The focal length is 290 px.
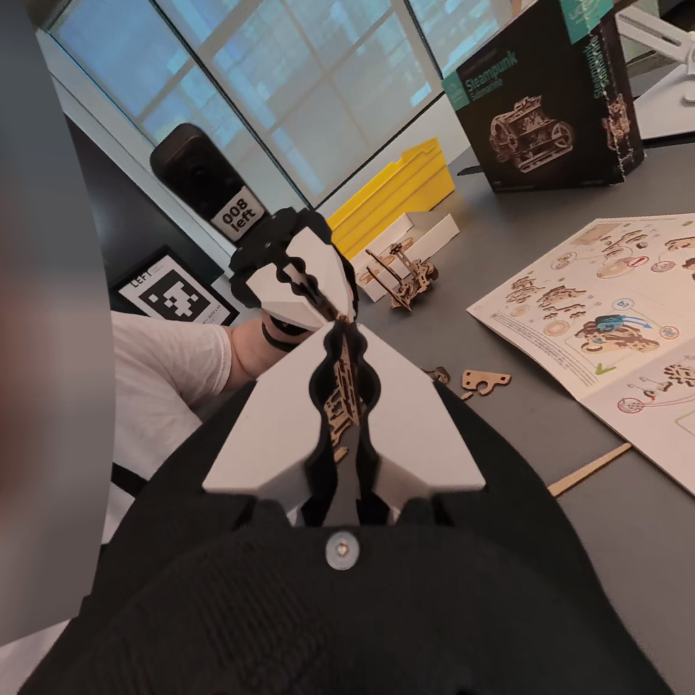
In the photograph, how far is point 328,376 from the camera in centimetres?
10.6

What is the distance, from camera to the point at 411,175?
1.843ft

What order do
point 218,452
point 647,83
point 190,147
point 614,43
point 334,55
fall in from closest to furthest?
point 218,452, point 190,147, point 614,43, point 647,83, point 334,55

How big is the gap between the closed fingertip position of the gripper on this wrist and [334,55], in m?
3.222

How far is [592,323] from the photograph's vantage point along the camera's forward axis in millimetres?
190

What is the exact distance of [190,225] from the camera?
2.592m

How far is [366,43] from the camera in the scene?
7.731 ft

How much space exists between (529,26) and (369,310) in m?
0.330

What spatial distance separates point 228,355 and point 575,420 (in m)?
0.408

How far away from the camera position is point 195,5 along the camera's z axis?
2.111 metres

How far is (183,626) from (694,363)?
0.767 ft

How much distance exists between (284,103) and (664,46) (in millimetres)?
2868

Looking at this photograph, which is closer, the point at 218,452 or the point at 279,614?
the point at 279,614

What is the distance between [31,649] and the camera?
181mm

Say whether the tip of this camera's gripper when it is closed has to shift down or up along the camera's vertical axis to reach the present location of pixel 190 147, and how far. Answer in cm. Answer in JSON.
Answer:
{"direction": "up", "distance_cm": 11.9}

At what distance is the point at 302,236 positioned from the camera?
0.214m

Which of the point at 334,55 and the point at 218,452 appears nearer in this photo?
the point at 218,452

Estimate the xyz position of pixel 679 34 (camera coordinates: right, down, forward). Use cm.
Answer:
(35.3, -33.3, 31.0)

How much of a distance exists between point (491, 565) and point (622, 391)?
0.576 ft

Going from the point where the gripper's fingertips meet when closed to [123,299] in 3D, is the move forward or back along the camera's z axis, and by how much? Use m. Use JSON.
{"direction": "forward", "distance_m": 0.662}

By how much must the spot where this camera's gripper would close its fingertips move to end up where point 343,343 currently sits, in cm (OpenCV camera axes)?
(0.0, 1.1, -1.6)

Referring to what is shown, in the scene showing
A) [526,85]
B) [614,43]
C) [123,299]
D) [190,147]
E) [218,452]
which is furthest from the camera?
[123,299]

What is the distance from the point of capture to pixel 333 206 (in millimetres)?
2774

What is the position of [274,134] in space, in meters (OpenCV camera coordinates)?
(-0.631, -1.845, 2.521)

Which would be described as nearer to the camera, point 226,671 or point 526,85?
point 226,671

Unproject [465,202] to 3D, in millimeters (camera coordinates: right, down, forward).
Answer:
(208, -256, 516)

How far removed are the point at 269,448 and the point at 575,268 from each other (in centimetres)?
28.0
